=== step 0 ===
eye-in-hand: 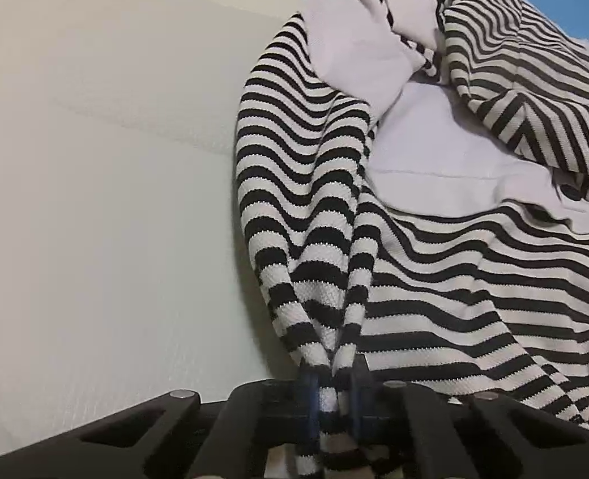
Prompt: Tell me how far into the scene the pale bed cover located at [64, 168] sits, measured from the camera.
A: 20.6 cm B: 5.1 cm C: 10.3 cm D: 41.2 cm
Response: A

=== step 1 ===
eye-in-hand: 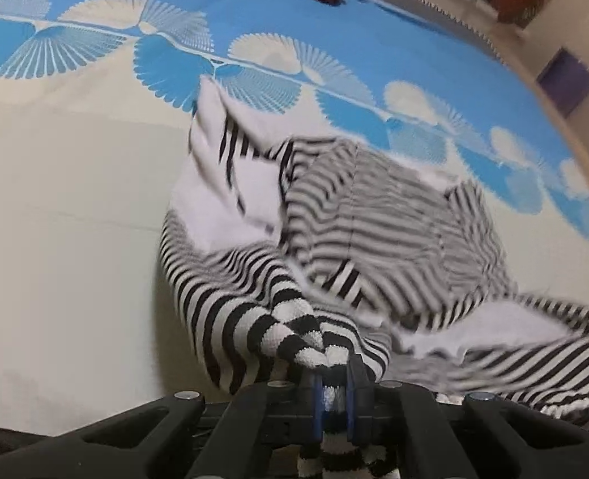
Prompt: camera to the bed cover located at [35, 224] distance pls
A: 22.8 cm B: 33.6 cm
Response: B

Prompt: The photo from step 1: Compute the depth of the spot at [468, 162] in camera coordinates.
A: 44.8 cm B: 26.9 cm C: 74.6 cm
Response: C

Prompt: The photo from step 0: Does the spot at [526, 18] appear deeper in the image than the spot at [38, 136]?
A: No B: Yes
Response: B

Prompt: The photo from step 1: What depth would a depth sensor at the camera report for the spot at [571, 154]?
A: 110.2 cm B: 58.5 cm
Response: A

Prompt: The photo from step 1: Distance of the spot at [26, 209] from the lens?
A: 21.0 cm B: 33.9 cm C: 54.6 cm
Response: B

